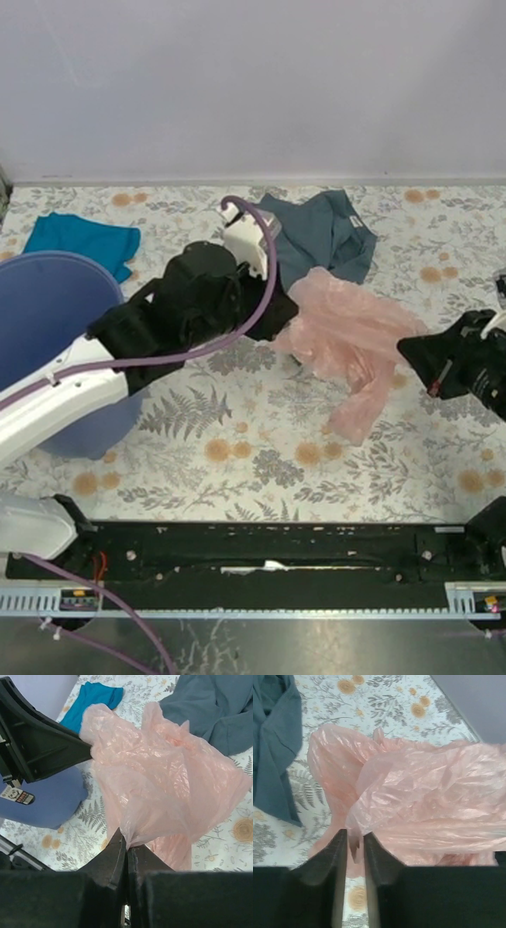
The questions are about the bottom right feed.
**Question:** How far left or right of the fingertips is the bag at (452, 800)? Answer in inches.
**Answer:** Right 2.9 in

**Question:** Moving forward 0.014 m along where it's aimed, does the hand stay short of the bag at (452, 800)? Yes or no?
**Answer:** Yes

